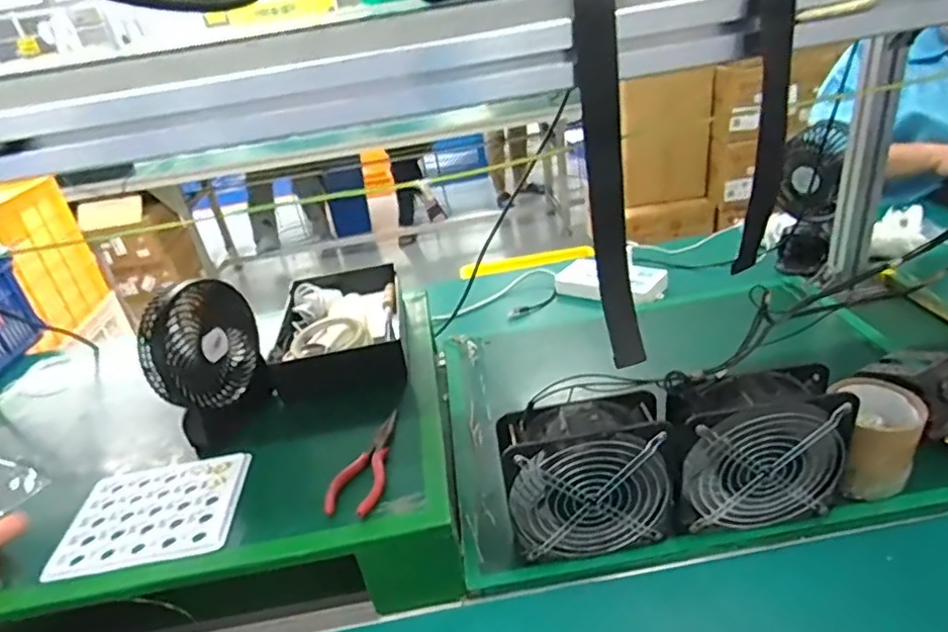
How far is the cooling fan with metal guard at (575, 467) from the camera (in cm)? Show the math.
Opposite edges: (506, 495), (672, 469)
Real size across the line of sight ~ 15.8 cm
Size in the image = sqrt((672 - 506)**2 + (495 - 469)**2) = 168 px
Focal length ~ 600 px
Depth = focal length * real size / size in the image = 600 * 15.8 / 168 = 56.4 cm
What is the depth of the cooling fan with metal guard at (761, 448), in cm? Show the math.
Opposite edges: (665, 416), (856, 416)
Real size across the line of sight ~ 17.9 cm
Size in the image = 856 - 665 = 191 px
Depth = focal length * real size / size in the image = 600 * 17.9 / 191 = 56.2 cm
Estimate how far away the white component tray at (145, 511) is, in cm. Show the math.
Opposite edges: (41, 582), (251, 456)
Real size across the line of sight ~ 24.3 cm
Size in the image = sqrt((251 - 41)**2 + (582 - 456)**2) = 245 px
Depth = focal length * real size / size in the image = 600 * 24.3 / 245 = 59.5 cm
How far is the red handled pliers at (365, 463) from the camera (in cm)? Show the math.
Opposite edges: (398, 418), (323, 503)
Real size across the line of sight ~ 11.5 cm
Size in the image = sqrt((398 - 323)**2 + (503 - 418)**2) = 113 px
Depth = focal length * real size / size in the image = 600 * 11.5 / 113 = 61.1 cm
